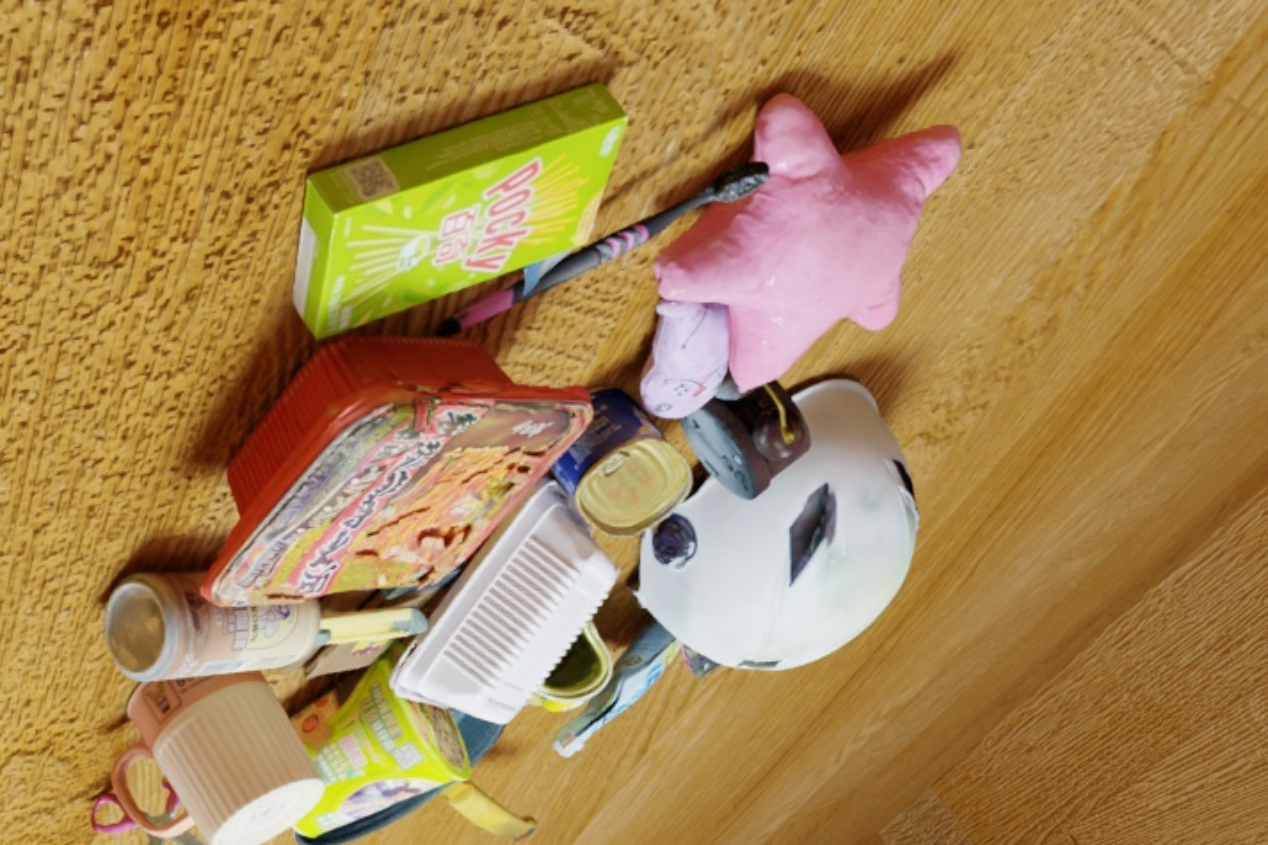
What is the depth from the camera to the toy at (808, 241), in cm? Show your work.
Edges: (922, 128), (744, 388)
Actual size across the line of sight ≈ 17.5 cm
Apparent size = sqrt((922 - 744)^2 + (388 - 128)^2) = 315 px
Focal length ≈ 1630 px
Distance from the camera = focal length * actual size / apparent size = 1630 * 17.5 / 315 = 90.6 cm
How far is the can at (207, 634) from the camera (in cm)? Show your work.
Edges: (104, 626), (319, 626)
Actual size across the line of sight ≈ 12.0 cm
Apparent size = 319 - 104 = 215 px
Distance from the camera = focal length * actual size / apparent size = 1630 * 12.0 / 215 = 91.0 cm
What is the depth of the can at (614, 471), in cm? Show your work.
Edges: (592, 393), (685, 498)
Actual size across the line of sight ≈ 9.1 cm
Apparent size = sqrt((685 - 592)^2 + (498 - 393)^2) = 140 px
Distance from the camera = focal length * actual size / apparent size = 1630 * 9.1 / 140 = 106.0 cm
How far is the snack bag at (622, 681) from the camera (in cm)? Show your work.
Edges: (668, 631), (567, 757)
Actual size across the line of sight ≈ 13.6 cm
Apparent size = sqrt((668 - 567)^2 + (757 - 631)^2) = 161 px
Distance from the camera = focal length * actual size / apparent size = 1630 * 13.6 / 161 = 137.7 cm
